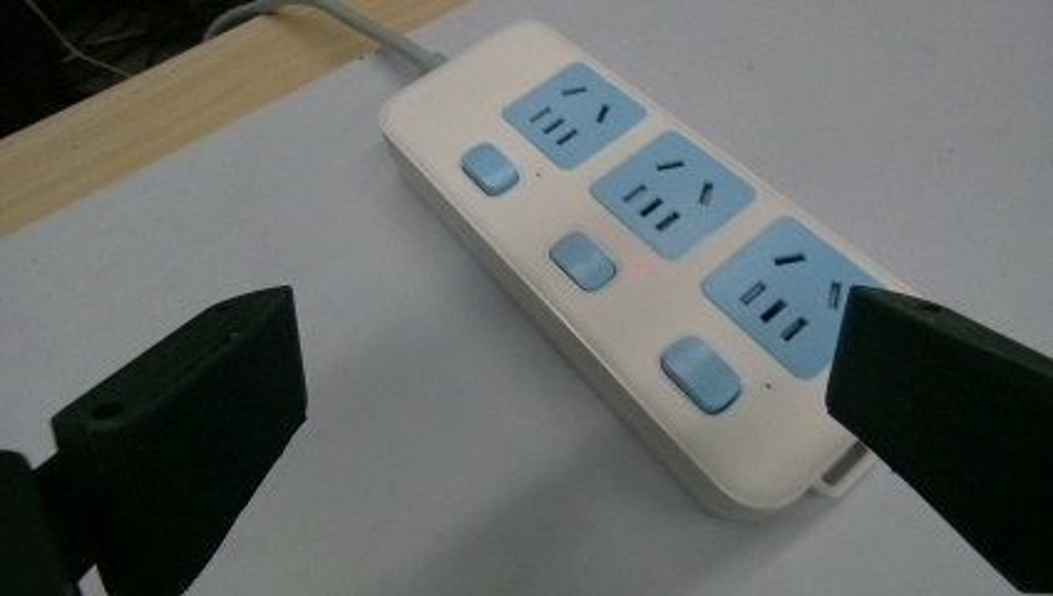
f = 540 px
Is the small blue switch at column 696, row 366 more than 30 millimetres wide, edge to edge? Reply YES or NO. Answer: NO
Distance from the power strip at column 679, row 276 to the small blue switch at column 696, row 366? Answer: 25 millimetres
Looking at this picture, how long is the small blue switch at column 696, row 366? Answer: 18 millimetres
